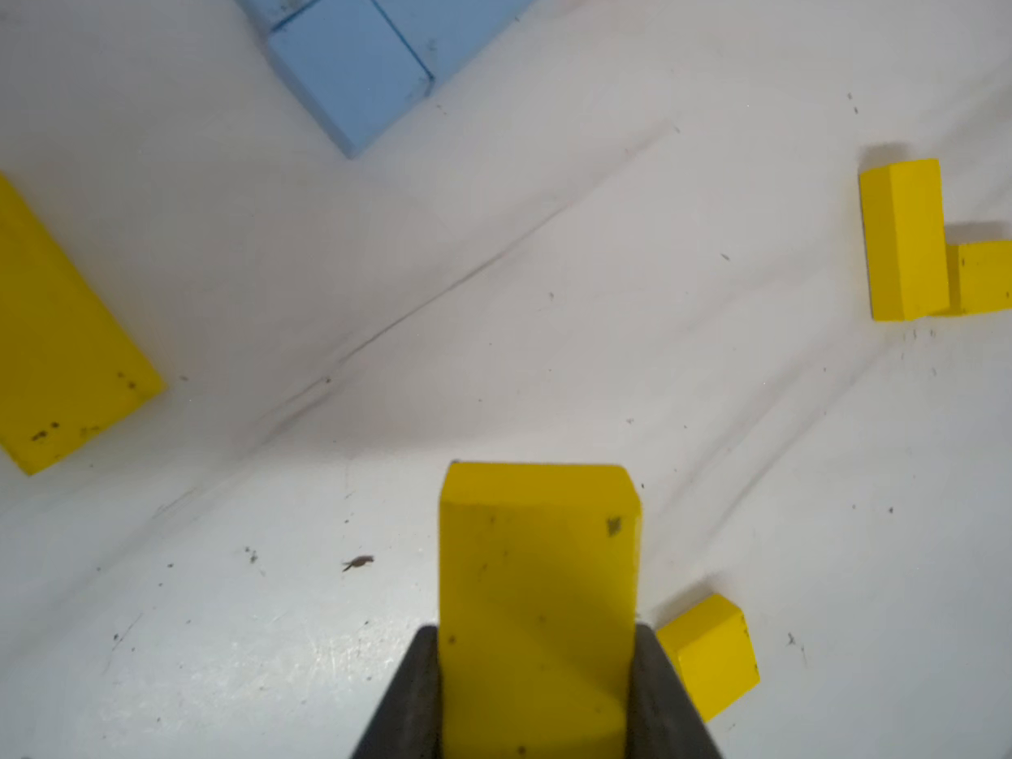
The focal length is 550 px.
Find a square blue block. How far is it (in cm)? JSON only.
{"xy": [343, 60], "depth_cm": 14.1}
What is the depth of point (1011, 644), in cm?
28.7
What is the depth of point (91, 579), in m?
0.137
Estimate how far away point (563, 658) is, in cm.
7.7
